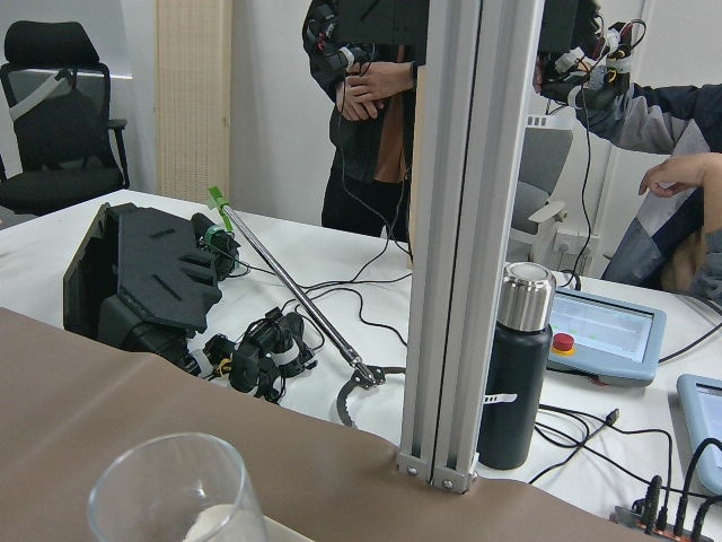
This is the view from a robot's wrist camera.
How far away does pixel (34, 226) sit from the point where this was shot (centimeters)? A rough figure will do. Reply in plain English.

The z-distance from the camera to pixel (34, 226) is 127 cm.

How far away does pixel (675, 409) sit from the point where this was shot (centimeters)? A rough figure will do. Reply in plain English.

The z-distance from the camera to pixel (675, 409) is 71 cm.

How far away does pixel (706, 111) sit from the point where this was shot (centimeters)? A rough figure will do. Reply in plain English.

The z-distance from the camera to pixel (706, 111) is 110 cm.

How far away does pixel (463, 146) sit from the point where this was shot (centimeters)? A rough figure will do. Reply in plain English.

The z-distance from the camera to pixel (463, 146) is 33 cm.

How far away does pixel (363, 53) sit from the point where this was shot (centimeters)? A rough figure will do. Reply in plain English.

The z-distance from the camera to pixel (363, 53) is 113 cm.

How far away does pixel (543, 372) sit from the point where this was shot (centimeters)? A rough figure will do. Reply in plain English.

The z-distance from the camera to pixel (543, 372) is 56 cm.

